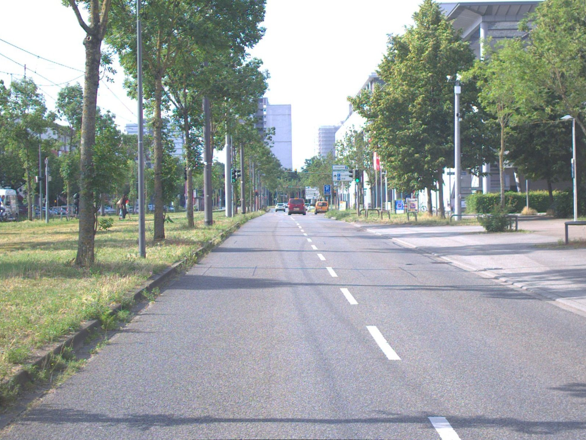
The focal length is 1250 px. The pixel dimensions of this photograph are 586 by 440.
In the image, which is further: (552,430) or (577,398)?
(577,398)

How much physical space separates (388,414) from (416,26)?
63.9 meters

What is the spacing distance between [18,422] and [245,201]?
6877 centimetres

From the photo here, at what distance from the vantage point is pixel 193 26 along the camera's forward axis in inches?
1266

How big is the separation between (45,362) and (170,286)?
994 centimetres

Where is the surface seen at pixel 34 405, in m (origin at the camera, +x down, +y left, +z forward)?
(1.31, 1.83, 8.91)

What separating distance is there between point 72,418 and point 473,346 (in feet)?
17.8

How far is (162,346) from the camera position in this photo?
12.6 m

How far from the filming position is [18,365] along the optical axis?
32.6ft

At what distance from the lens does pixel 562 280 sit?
22.4 metres

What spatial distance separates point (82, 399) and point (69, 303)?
5.54m

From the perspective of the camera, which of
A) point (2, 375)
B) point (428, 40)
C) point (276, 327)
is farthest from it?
point (428, 40)

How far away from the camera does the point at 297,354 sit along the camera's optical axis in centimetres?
1202

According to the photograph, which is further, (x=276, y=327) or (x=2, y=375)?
(x=276, y=327)

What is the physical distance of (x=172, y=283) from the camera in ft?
68.6

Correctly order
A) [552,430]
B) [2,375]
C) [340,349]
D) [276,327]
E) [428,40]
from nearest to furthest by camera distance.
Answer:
[552,430] → [2,375] → [340,349] → [276,327] → [428,40]

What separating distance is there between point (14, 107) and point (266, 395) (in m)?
54.8

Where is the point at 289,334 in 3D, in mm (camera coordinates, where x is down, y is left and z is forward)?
(1244, 33, 13714)

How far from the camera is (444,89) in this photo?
65.5 metres

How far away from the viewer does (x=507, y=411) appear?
8966 mm

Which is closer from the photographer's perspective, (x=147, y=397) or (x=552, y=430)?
(x=552, y=430)

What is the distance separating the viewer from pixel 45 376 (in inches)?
383

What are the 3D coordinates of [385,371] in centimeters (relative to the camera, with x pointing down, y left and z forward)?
(131, -81, 1089)
